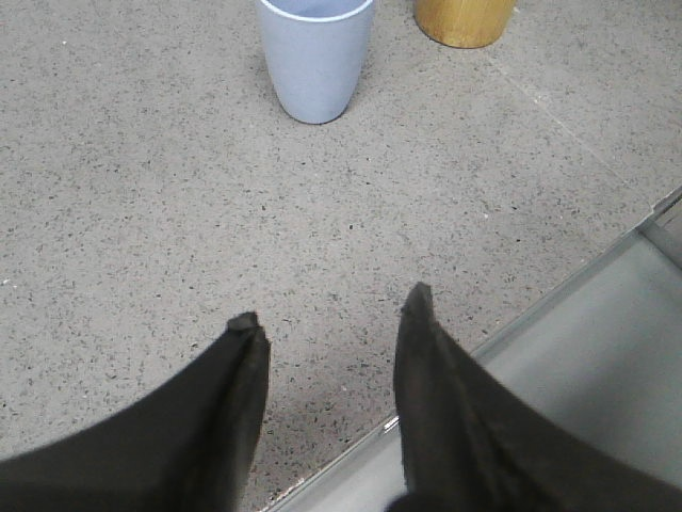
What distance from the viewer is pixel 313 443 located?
0.291 m

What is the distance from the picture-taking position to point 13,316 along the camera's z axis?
0.317m

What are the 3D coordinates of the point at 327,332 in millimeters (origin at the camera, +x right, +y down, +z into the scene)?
(-9, 62, 322)

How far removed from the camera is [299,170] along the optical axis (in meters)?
0.380

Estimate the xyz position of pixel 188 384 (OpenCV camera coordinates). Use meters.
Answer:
(-0.025, 0.025, 0.085)

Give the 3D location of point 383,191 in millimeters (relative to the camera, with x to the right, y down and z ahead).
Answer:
(30, -29, 374)

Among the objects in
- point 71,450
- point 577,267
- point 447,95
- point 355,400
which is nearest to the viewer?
point 71,450

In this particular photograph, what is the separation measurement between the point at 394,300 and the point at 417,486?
0.764ft

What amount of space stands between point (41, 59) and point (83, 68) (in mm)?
36

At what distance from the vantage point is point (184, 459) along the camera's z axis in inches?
2.61

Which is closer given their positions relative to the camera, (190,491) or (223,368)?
(190,491)

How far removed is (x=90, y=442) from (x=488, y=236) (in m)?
0.323

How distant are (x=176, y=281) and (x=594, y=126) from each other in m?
0.334

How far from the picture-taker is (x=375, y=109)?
1.351 ft

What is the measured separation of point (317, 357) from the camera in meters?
0.314

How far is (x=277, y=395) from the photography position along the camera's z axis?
0.991ft

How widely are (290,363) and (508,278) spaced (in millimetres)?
152

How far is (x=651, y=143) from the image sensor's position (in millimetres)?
409

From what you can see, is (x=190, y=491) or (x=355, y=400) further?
(x=355, y=400)

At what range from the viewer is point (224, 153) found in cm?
38.4

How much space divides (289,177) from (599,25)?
32.2 cm

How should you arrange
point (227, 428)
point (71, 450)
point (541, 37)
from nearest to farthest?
point (71, 450), point (227, 428), point (541, 37)

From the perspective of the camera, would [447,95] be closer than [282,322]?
No
